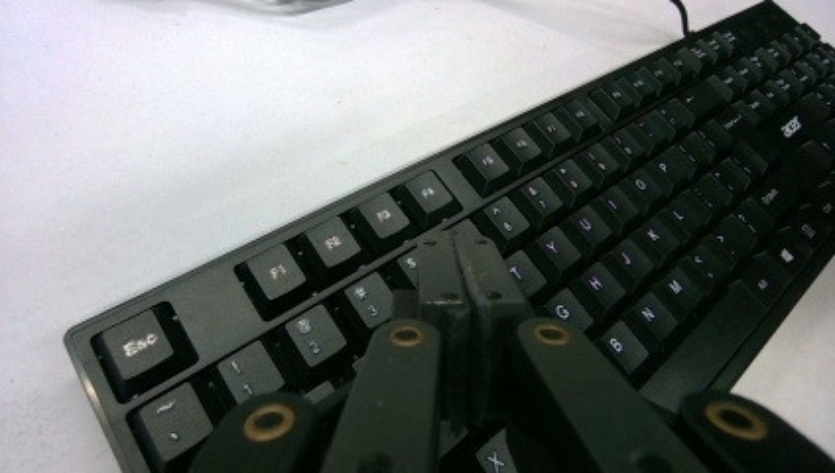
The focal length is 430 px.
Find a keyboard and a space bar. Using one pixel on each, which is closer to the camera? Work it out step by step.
Keyboard: pixel (644, 192), depth ≈ 17.4 cm
Space bar: pixel (686, 375), depth ≈ 14.1 cm
Depths: 14.1 < 17.4
Answer: space bar
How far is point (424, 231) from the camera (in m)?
0.145
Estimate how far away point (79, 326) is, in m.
0.108
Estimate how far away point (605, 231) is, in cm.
15.9
